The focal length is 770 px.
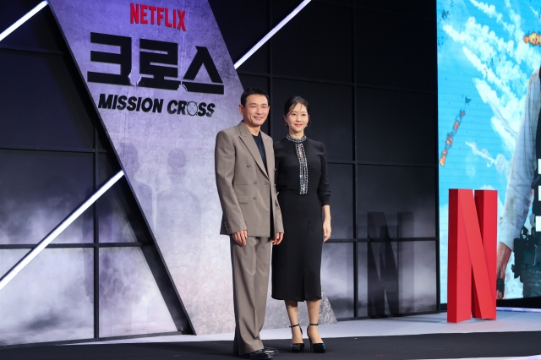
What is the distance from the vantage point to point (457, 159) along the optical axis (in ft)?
25.9

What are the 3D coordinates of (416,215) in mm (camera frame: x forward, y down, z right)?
(7582, 346, 1437)

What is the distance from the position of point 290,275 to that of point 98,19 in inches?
100

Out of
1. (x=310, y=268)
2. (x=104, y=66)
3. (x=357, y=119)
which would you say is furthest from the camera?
(x=357, y=119)

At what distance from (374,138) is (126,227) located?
8.66 ft

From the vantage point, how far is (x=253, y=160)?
4.74 m

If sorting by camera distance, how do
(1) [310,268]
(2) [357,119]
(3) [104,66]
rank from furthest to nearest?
(2) [357,119]
(3) [104,66]
(1) [310,268]

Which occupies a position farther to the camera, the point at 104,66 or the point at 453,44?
the point at 453,44

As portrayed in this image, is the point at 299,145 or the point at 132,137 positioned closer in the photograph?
the point at 299,145

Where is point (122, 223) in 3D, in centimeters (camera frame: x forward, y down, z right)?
(604, 34, -117)

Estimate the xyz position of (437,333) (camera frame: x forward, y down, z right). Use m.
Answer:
(6.06, 1.21, 1.32)

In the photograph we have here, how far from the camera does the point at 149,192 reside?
6.03 metres

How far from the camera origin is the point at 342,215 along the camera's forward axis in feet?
23.4

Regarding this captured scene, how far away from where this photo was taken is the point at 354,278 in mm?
7168

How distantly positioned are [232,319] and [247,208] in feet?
6.37

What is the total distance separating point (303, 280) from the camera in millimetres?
4977

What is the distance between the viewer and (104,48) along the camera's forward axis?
593cm

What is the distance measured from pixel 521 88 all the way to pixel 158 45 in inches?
170

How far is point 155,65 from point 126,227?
1.31m

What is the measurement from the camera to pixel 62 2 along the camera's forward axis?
227 inches

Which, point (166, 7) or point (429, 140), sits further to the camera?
point (429, 140)

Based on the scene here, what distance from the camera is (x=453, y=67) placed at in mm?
7934

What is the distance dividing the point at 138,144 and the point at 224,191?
5.34ft
